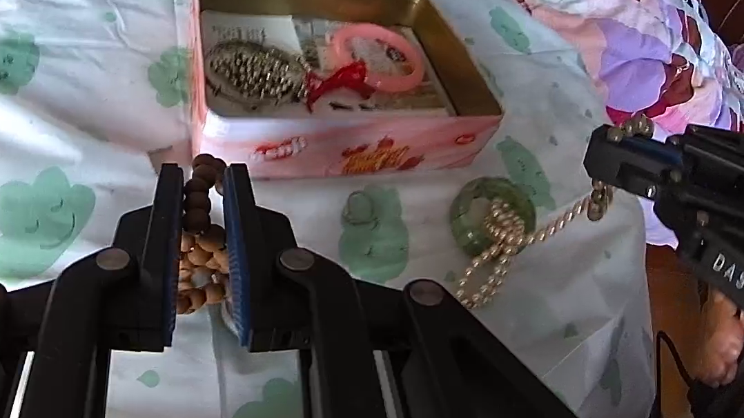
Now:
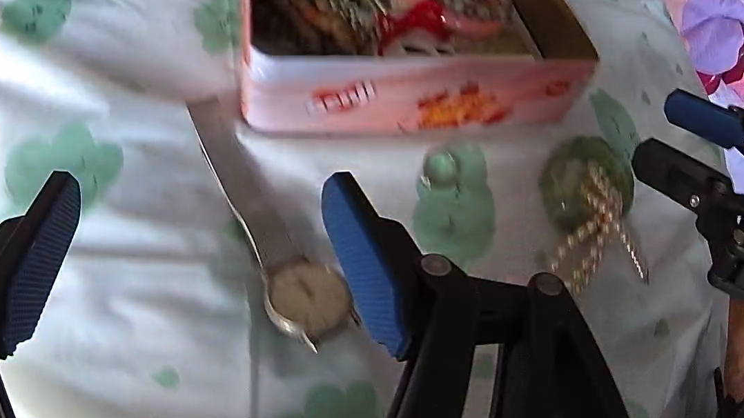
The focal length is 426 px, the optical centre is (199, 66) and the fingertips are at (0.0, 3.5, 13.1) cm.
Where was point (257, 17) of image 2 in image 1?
[207, 78]
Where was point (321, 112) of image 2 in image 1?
[261, 160]
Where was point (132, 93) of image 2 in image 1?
[98, 142]
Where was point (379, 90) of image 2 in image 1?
[310, 143]
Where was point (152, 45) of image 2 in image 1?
[112, 98]
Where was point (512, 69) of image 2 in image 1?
[424, 123]
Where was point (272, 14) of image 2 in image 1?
[216, 73]
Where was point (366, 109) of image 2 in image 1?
[298, 158]
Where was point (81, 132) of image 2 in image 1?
[58, 175]
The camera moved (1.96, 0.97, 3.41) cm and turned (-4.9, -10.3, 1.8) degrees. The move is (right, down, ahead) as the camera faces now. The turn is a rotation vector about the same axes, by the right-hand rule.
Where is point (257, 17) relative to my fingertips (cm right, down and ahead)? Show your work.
Same point in image 1: (207, 78)
Lens distortion: small
Corrected for the turn = (207, 78) rotated by (4.9, 10.3, -1.8) degrees = (285, 40)
Disparity in x = 285 − 257 = 28 px
Pixels from centre = 285 − 199 = 86 px
Depth = (focal length × move right − pixels from centre × move ahead) ÷ disparity = (426 × 1.96 − 86 × 3.41) ÷ 28 = (834.96 − 293.26) ÷ 28 = 541.7 ÷ 28 = 19.3 cm
Right of the camera = (x − centre x) × depth ÷ focal length = (257 − 199) × 19.3 ÷ 426 = 2.6 cm
Down from the camera = (y − centre y) × depth ÷ focal length = (17 − 66) × 19.3 ÷ 426 = -2.2 cm
Offset = (right, down, depth) − fingertips = (2.6, -2.2, 19.3) − (0.0, 3.5, 13.1) = (2.6, -5.7, 6.2) cm
If I closed now, would that point be between the fingertips? no
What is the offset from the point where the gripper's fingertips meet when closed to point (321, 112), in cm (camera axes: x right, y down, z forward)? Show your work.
Same point in image 1: (261, 160)
Lens distortion: too large to triangulate
Depth ≈ 17.9 cm
Right of the camera ≈ 5.3 cm
Down from the camera ≈ 2.0 cm
Offset = (right, down, depth) − fingertips = (5.3, 2.0, 17.9) − (0.0, 3.5, 13.1) = (5.3, -1.5, 4.8) cm
If I closed now, would that point be between the fingertips? no
